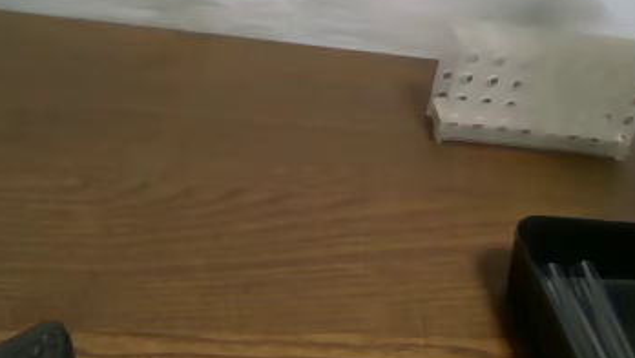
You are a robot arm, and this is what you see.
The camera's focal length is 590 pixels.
What's the z-distance of the surface at column 473, row 307 from the camera? Tell me briefly.
34.6 cm, roughly.
For this photo, is the surface at column 322, row 0 or the surface at column 471, row 262 closer to the camera? Tell me briefly.
The surface at column 471, row 262 is closer to the camera.
Kindly provide the distance between the surface at column 250, row 126 and the surface at column 322, row 0. Tell me briefly.
About 19.8 cm.
